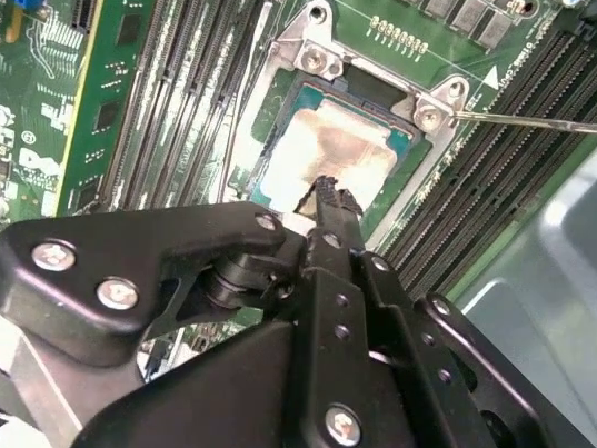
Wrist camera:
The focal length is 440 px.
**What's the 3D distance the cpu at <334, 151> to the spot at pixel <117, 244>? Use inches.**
roughly 4.0 inches

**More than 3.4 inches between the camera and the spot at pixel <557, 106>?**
yep

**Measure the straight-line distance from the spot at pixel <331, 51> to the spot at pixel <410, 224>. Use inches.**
My estimate is 3.1 inches.

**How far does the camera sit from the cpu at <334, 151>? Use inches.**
It's about 6.5 inches away.

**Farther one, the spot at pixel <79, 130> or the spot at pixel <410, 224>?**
The spot at pixel <410, 224> is farther.

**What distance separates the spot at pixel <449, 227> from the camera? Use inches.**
Roughly 7.4 inches.

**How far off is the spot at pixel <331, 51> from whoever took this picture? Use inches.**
The camera is 5.9 inches from the spot at pixel <331, 51>.

